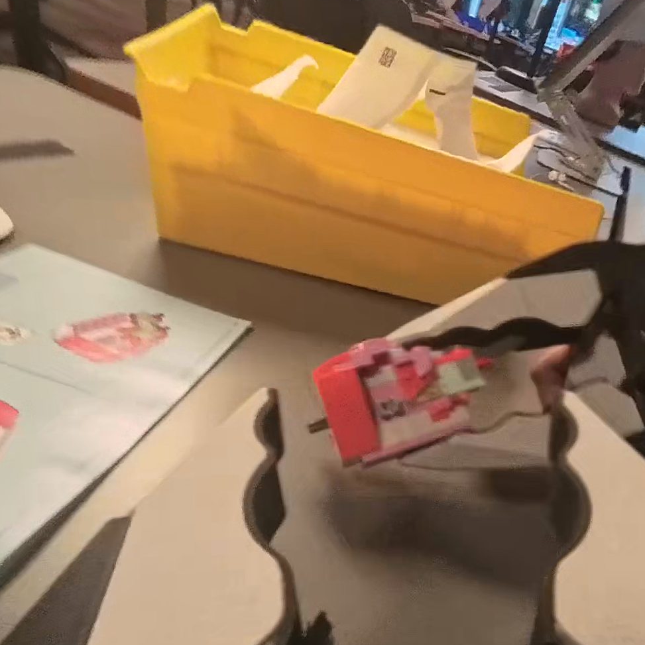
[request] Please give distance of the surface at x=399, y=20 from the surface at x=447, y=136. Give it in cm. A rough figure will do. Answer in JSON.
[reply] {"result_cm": 209}
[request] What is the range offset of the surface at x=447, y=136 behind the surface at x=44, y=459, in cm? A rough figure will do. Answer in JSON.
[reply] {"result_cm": 23}
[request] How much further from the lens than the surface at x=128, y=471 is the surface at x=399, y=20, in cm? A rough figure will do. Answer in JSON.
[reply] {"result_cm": 208}
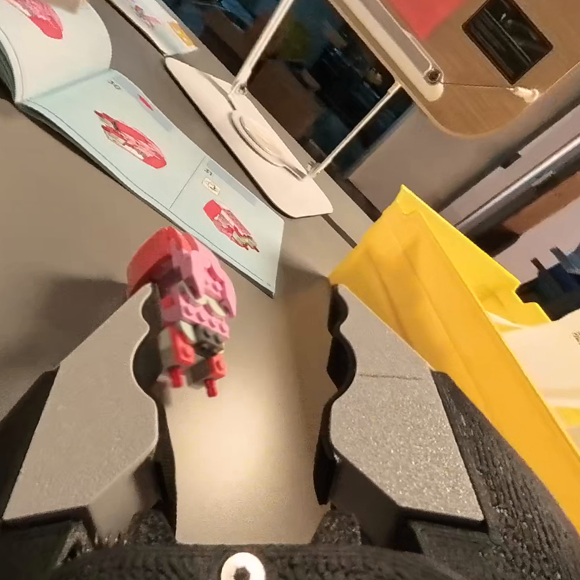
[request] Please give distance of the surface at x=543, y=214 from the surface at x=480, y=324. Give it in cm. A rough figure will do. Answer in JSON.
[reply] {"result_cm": 293}
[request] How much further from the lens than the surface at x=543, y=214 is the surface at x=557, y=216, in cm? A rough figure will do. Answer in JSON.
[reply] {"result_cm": 160}
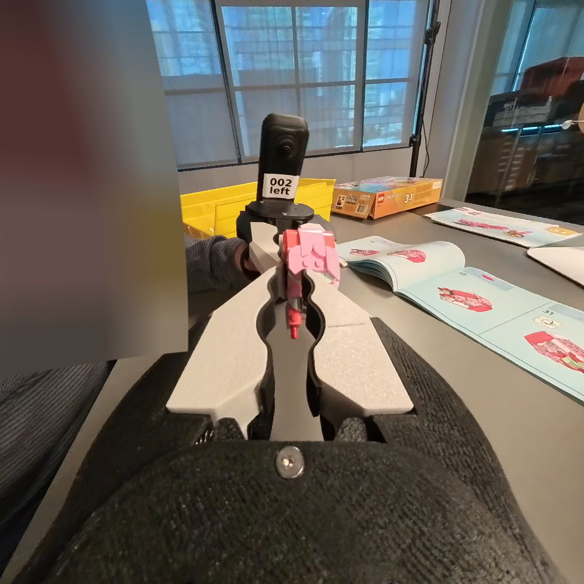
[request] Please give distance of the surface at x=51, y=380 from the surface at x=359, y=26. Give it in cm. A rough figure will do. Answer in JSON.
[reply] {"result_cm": 385}
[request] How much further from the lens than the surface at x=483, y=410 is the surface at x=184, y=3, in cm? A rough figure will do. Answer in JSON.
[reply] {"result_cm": 205}
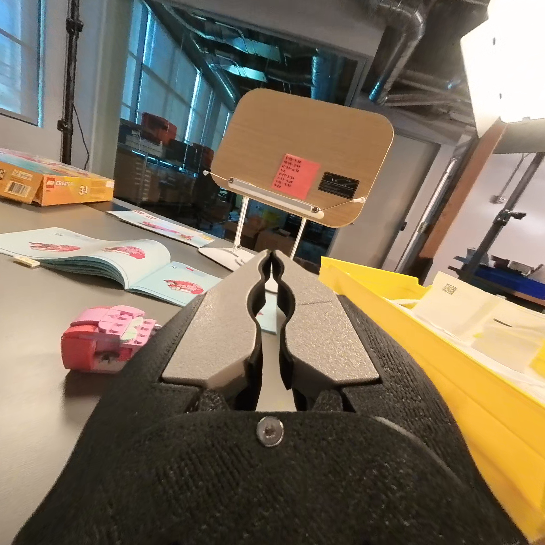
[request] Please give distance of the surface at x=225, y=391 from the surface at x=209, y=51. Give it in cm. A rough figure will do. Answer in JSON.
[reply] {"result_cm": 521}
